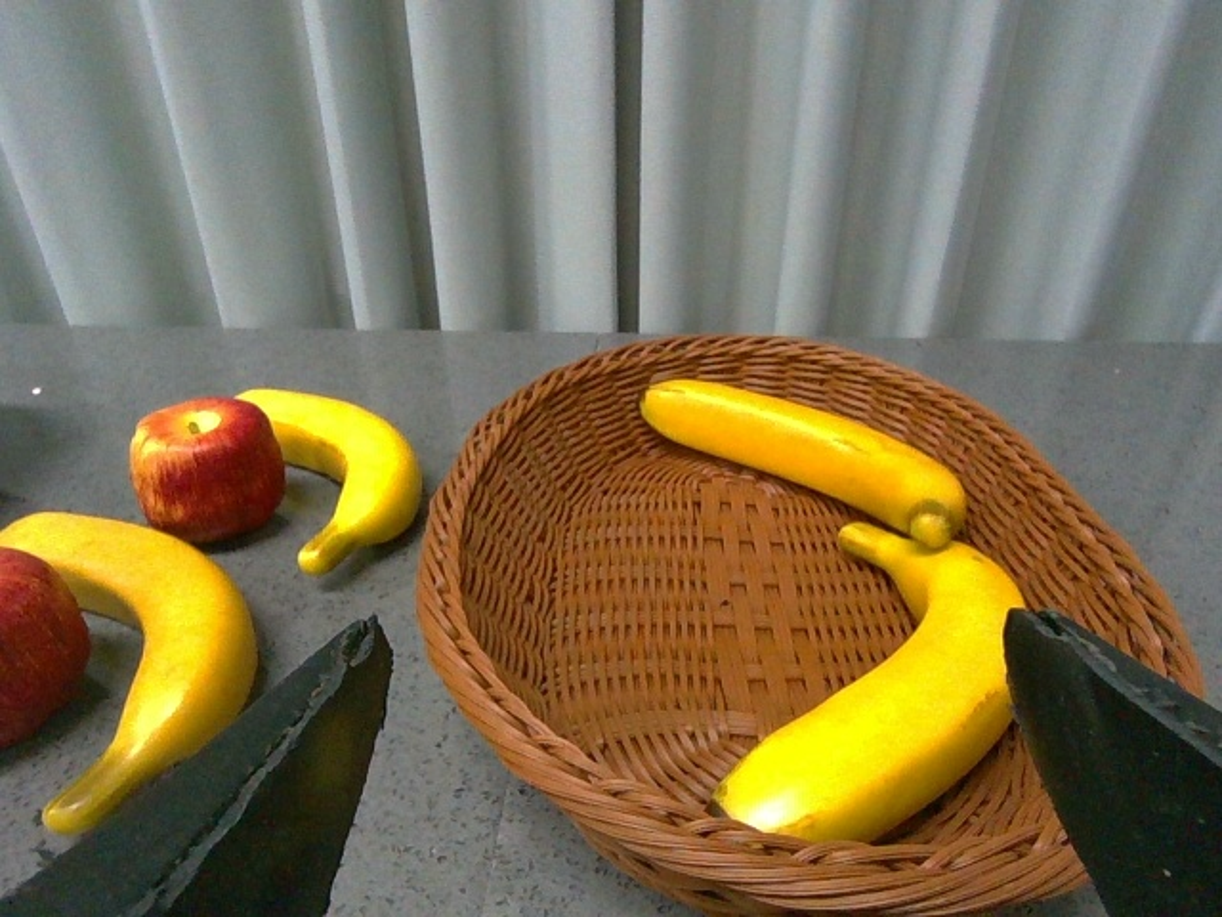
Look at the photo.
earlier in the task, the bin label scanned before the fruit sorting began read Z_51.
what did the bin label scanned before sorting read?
the bin label read Z_51.
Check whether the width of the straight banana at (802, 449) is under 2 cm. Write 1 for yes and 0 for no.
0
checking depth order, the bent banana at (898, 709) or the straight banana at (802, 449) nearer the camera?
The bent banana
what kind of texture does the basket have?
a woven wicker texture
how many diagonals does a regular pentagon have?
a regular pentagon has five diagonals.
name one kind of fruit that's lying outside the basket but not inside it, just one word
apple
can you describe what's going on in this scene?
a brown wicker basket sits on a speckled gray surface with two bananas inside it. two more bananas and two red apples are lying to the left of the basket, and a pale pleated curtain hangs behind everything. the dark tips of a gripper poke in from the bottom of the view.
